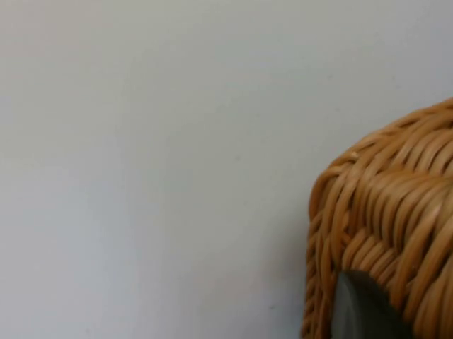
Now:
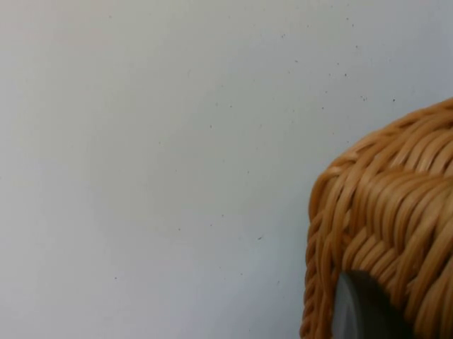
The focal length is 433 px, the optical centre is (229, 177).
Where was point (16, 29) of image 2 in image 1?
out of view
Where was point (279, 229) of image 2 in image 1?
[293, 302]
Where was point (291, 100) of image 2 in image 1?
[331, 148]
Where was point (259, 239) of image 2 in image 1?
[269, 310]
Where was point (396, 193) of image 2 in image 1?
moved
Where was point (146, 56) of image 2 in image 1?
[183, 56]
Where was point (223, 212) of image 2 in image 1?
[234, 268]
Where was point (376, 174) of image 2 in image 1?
moved
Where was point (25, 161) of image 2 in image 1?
[3, 150]
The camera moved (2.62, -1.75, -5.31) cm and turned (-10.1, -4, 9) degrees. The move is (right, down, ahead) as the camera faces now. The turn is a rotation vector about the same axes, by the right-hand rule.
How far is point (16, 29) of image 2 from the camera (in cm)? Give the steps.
Same point in image 1: out of view, so can't triangulate
Depth ≈ 19.6 cm
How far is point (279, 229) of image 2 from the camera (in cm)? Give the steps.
Same point in image 1: (293, 302)
Lens distortion: small
Corrected for the turn = (293, 302) rotated by (10.1, 4, -9) degrees = (334, 210)
Shift in x = 334 − 279 = 55 px
Pixels from centre = 334 − 229 = 105 px
Depth = (focal length × move right − pixels from centre × move ahead) / shift = (433 × 2.62 − 105 × (-5.31)) / 55 = (1134.46 − (-557.55)) / 55 = 1692.01 / 55 = 30.8 cm
